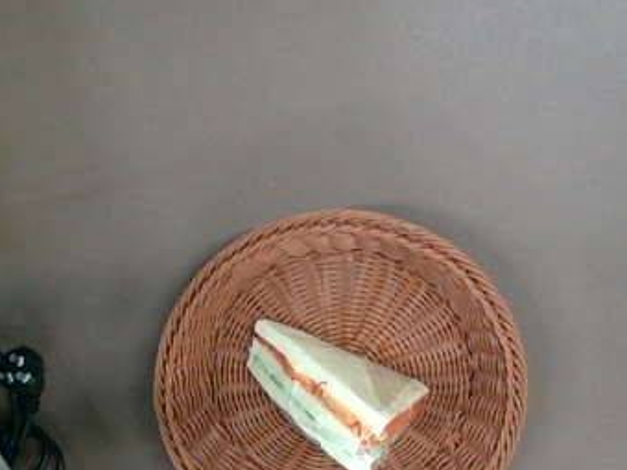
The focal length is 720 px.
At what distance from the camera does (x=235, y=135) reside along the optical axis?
58.3 cm

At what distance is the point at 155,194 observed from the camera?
59.4cm

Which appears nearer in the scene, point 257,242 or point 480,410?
point 257,242

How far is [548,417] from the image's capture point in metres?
0.612

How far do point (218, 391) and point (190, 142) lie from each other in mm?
208

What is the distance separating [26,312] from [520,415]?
417 millimetres

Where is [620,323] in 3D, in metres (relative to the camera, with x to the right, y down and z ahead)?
(0.263, 0.076, 0.596)

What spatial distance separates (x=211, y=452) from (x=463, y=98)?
356mm

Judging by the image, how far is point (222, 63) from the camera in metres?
0.574

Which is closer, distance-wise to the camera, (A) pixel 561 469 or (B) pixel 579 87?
(B) pixel 579 87

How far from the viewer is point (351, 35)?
22.31 inches

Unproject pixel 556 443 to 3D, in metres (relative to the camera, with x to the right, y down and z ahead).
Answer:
(0.215, 0.185, 0.616)

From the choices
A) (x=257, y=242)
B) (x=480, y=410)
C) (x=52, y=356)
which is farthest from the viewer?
(x=52, y=356)

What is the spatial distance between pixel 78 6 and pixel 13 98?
90 millimetres

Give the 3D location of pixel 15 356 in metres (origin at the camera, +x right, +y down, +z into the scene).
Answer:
(-0.246, 0.101, 0.603)

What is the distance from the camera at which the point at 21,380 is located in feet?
1.971

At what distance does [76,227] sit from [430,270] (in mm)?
292

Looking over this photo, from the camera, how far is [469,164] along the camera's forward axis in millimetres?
579

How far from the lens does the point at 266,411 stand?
60.8 centimetres

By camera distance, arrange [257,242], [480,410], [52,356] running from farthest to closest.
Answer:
[52,356], [480,410], [257,242]

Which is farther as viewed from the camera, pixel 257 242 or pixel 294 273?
pixel 294 273

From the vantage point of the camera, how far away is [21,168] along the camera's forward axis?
1.952 ft

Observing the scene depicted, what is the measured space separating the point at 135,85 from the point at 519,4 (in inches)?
12.17
